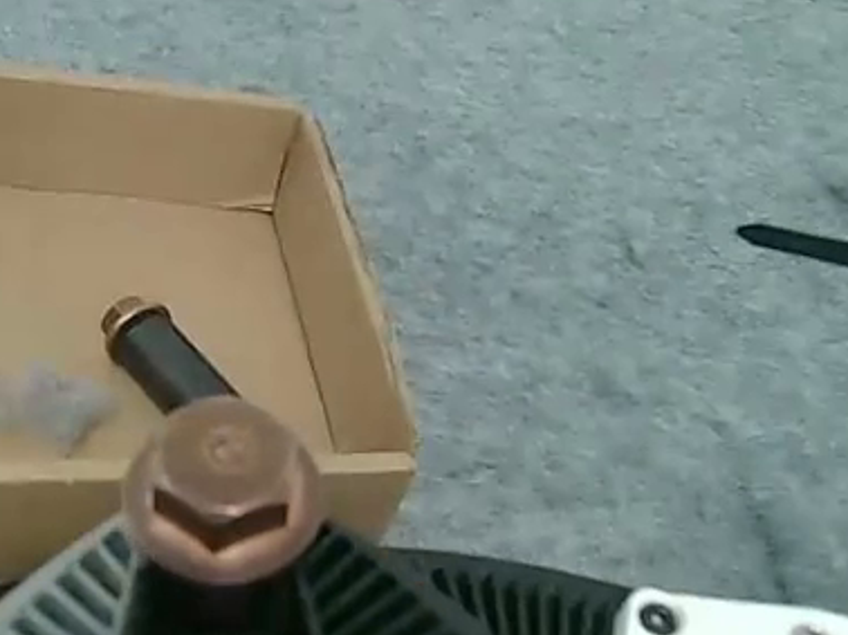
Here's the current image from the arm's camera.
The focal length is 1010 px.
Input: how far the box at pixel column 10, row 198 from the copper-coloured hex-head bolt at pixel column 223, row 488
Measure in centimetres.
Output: Best guess: 26.1 cm.
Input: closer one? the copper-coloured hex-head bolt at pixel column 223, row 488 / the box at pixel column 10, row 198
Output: The copper-coloured hex-head bolt, it seems.
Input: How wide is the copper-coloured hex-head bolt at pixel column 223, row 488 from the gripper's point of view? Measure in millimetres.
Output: It measures about 21 mm.
